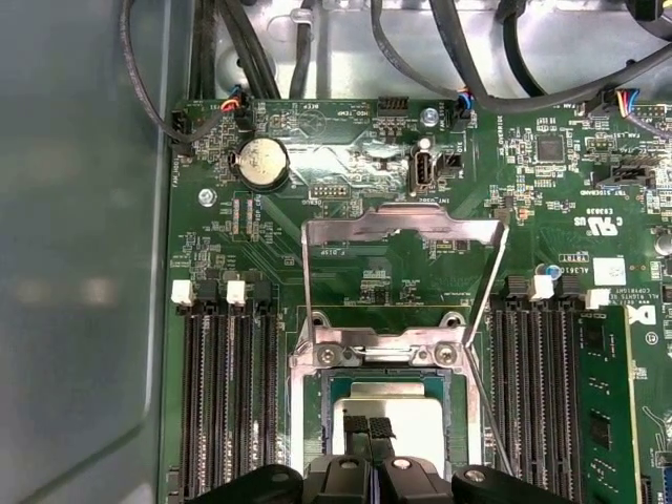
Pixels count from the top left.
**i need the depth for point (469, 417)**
16.4 cm

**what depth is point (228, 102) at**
15.8 cm

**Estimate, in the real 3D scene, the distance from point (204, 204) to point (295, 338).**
6.8 cm

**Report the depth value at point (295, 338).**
16.9 cm

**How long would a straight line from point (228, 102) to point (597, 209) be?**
15.8 cm

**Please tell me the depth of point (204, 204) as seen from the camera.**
17.5 cm

